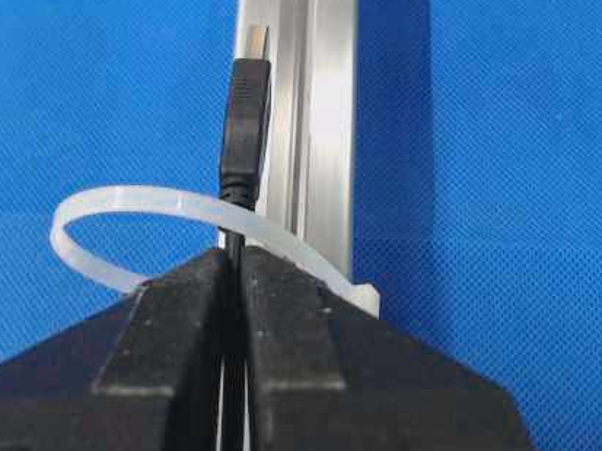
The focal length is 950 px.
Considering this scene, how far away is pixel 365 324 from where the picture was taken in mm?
104

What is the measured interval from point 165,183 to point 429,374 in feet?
0.525

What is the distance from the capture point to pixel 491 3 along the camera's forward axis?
269 millimetres

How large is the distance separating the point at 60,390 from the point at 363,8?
0.671 ft

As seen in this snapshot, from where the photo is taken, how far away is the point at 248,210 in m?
0.161

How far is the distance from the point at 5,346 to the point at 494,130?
5.29 inches

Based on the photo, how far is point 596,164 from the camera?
246 millimetres

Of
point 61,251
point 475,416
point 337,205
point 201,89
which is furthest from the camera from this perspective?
point 201,89

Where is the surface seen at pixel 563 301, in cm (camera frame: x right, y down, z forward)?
(6.2, 1.8, 22.9)

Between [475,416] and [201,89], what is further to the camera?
[201,89]

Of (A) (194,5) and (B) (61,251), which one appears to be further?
(A) (194,5)

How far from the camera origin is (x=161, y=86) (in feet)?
0.829

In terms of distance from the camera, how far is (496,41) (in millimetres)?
263

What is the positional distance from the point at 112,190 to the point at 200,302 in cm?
4.2

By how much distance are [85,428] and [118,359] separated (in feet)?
0.054

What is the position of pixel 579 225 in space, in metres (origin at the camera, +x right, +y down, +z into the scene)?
(0.068, 0.000, 0.238)

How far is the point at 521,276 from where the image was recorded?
231 mm

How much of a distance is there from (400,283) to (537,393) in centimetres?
4.0

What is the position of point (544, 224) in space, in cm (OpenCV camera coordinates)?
(6.0, 0.0, 23.8)

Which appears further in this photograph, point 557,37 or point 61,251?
point 557,37

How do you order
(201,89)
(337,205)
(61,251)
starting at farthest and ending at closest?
(201,89) > (337,205) > (61,251)

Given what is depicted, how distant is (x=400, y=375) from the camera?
87mm

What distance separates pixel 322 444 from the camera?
0.074 m
